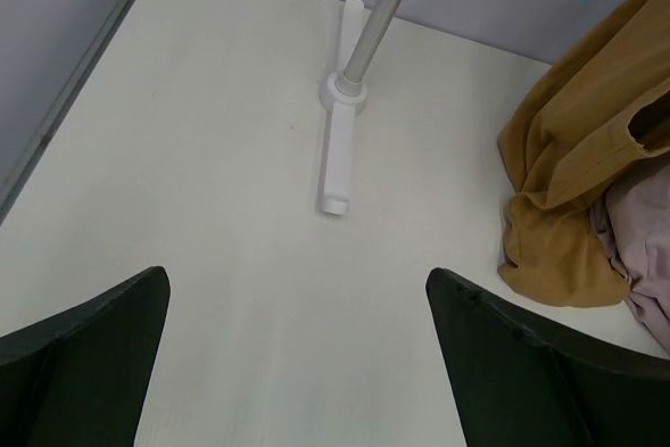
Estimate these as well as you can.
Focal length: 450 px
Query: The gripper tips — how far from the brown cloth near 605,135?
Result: Around 38.2 cm.
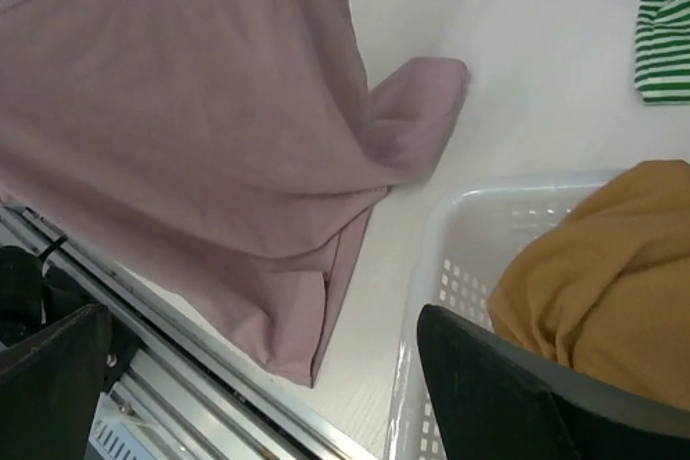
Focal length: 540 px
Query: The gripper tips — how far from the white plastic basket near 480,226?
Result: Around 25.3 cm.
